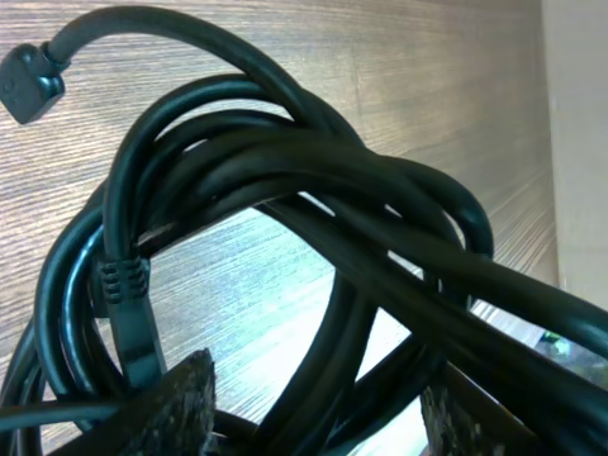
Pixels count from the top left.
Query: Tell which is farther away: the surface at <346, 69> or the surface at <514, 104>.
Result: surface at <514, 104>
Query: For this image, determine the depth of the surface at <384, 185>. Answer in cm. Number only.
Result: 8.9
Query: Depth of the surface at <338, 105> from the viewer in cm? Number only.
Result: 33.4
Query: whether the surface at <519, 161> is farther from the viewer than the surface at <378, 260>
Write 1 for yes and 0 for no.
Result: 1
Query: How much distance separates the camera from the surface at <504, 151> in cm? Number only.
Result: 54.6
